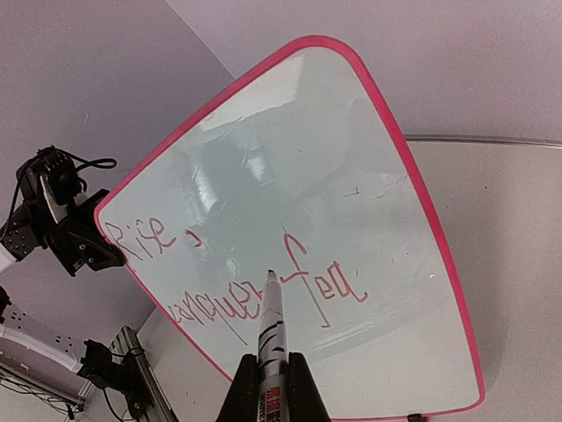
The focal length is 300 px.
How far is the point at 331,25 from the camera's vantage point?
0.486 meters

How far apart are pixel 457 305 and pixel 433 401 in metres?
0.138

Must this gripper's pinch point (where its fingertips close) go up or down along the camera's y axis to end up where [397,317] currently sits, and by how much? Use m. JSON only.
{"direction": "down", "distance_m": 0.025}

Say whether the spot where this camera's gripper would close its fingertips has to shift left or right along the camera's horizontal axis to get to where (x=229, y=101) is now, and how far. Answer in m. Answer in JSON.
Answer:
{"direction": "left", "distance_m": 0.028}

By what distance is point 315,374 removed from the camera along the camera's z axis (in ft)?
0.863

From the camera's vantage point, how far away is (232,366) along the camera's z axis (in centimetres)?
31.0

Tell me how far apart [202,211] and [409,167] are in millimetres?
141

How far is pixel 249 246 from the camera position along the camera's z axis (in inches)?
8.38

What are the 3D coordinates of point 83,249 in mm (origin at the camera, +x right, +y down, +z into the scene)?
(-214, 42, 292)

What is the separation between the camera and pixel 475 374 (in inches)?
7.75

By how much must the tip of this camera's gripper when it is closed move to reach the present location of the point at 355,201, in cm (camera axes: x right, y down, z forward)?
(4.4, -5.7, 7.5)

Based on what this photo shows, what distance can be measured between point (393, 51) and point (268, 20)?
0.922 ft

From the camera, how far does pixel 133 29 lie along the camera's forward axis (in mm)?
642

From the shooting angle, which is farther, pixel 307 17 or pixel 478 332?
pixel 307 17

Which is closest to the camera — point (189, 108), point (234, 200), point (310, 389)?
point (310, 389)

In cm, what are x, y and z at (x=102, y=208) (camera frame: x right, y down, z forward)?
(-16.3, -0.3, 25.6)

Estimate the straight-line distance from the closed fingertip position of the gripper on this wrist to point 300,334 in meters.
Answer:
0.157

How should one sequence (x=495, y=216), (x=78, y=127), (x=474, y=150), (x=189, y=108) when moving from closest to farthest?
(x=495, y=216)
(x=474, y=150)
(x=78, y=127)
(x=189, y=108)

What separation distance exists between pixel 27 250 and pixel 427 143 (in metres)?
0.706

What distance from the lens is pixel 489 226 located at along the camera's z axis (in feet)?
1.161

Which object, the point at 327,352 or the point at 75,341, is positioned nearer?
the point at 327,352

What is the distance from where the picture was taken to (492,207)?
0.367 meters

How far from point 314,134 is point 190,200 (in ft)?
0.340

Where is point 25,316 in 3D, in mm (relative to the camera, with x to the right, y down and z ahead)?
(-500, 210, 438)

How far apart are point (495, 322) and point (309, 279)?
10.30 inches

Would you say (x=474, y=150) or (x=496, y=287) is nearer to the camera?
(x=496, y=287)

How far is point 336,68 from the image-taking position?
0.446ft
